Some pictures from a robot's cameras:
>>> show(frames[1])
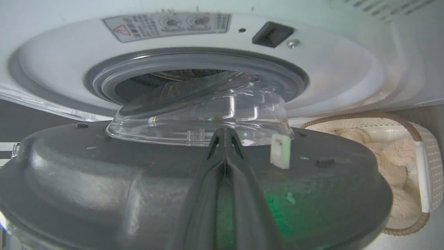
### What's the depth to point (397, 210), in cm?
Point (397, 210) sits 32.8 cm from the camera.

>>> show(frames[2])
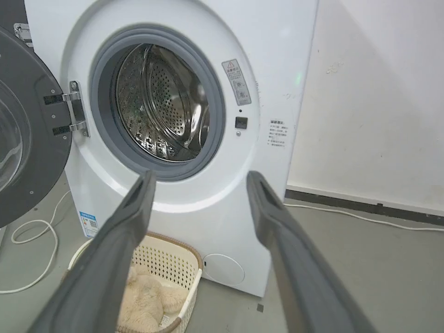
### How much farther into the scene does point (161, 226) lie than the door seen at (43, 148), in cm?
Seen from the camera, point (161, 226) lies further off than the door seen at (43, 148) by about 11.7 cm.

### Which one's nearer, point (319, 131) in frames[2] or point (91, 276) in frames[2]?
In the depth comparison of point (319, 131) in frames[2] and point (91, 276) in frames[2], the closer one is point (91, 276) in frames[2].

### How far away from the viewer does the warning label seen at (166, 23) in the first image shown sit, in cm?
The warning label seen at (166, 23) in the first image shown lies at roughly 9.9 cm from the camera.

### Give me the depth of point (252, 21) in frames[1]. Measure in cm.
The estimated depth of point (252, 21) in frames[1] from the camera is 9.8 cm.

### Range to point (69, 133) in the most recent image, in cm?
Point (69, 133) in the most recent image sits 51.7 cm from the camera.

